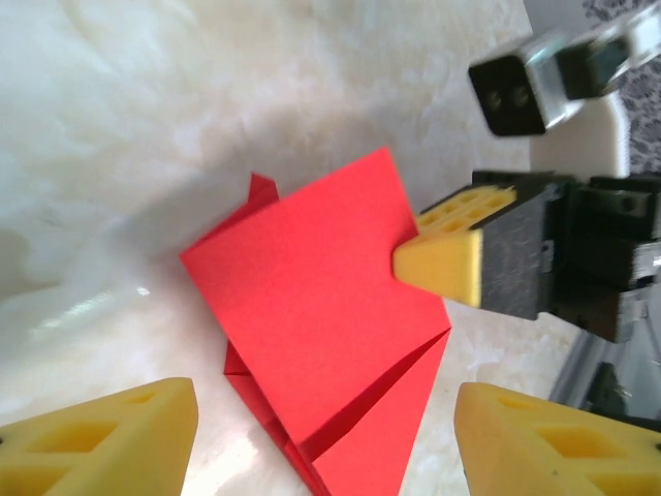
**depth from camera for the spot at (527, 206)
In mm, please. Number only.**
165

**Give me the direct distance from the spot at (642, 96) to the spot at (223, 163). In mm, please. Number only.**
582

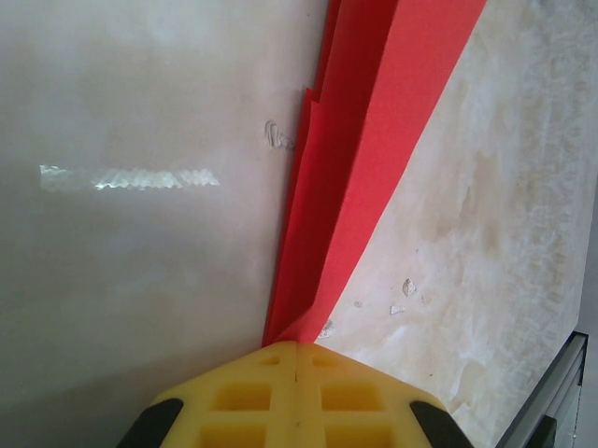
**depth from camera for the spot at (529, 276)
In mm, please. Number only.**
257

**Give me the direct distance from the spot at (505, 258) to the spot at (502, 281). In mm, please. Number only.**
14

